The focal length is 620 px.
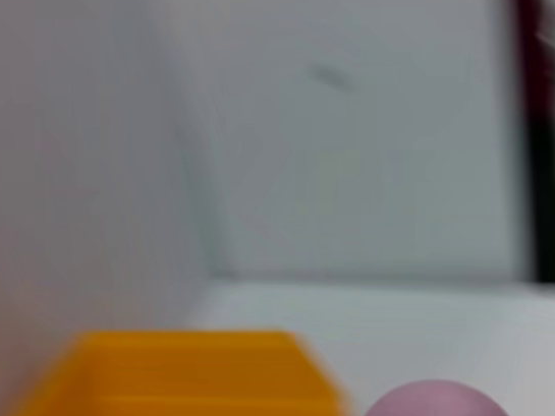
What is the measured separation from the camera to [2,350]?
47.3 centimetres

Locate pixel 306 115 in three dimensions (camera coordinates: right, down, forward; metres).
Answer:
(0.035, -0.115, 0.766)

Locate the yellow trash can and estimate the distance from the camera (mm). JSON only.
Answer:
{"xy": [174, 387], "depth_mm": 524}

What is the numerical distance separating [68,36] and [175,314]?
0.34 meters

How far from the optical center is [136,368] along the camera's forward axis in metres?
0.52

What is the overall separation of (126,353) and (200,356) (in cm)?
6.2

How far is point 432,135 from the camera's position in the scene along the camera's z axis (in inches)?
29.18

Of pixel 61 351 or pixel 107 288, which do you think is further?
pixel 107 288

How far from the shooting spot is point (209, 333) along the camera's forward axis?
0.51 metres

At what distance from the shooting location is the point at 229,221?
2.796 feet

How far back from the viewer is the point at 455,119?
2.387 feet

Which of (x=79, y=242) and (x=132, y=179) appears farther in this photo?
(x=132, y=179)

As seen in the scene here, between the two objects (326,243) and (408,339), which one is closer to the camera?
(408,339)

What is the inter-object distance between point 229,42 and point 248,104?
0.08 meters

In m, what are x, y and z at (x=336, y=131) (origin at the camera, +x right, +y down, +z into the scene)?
(0.073, -0.095, 0.766)

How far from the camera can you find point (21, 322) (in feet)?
1.62

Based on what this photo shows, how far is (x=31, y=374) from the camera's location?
50.3 centimetres

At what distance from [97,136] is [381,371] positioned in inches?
14.61
